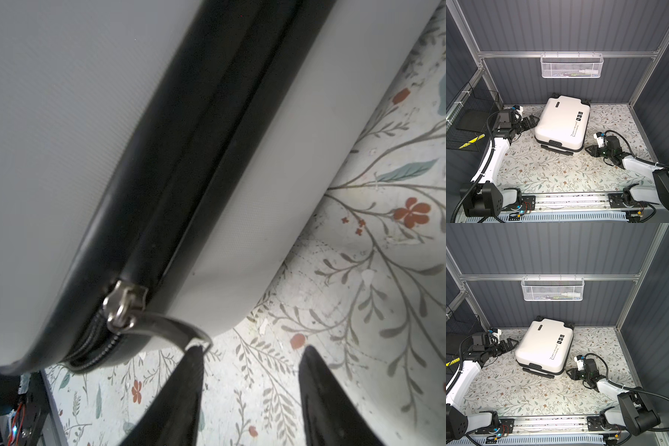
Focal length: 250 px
Q: Checking alignment with the metal zipper slider at column 121, row 305: does the arm go left or right?
A: left
Q: I want to know how far the metal zipper slider at column 121, row 305 is from the camera. A rough figure will do.
A: roughly 0.07 meters
